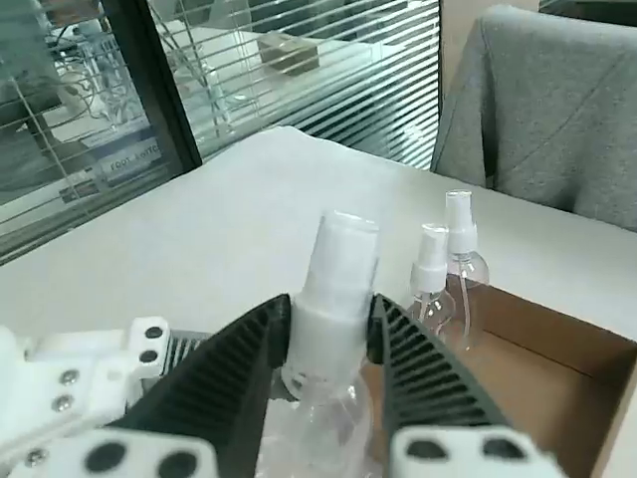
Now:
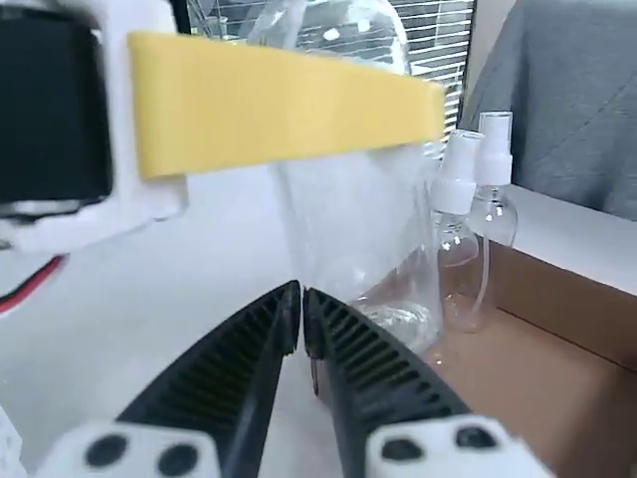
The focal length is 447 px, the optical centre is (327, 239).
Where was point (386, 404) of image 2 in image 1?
on the gripper
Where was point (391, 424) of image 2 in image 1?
on the gripper
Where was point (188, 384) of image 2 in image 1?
on the gripper
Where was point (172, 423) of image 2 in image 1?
on the gripper
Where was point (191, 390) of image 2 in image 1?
on the gripper
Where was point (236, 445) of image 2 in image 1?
on the gripper
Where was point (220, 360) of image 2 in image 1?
on the gripper
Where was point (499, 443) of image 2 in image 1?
on the gripper
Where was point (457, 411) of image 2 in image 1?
on the gripper
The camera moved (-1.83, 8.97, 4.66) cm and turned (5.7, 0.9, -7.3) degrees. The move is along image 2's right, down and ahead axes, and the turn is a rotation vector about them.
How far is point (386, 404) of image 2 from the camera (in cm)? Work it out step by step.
Same point in image 1: it moves with the camera, so can't triangulate
Estimated depth ≈ 8.8 cm
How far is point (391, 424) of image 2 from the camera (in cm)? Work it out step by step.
Same point in image 1: it moves with the camera, so can't triangulate
Estimated depth ≈ 8.2 cm
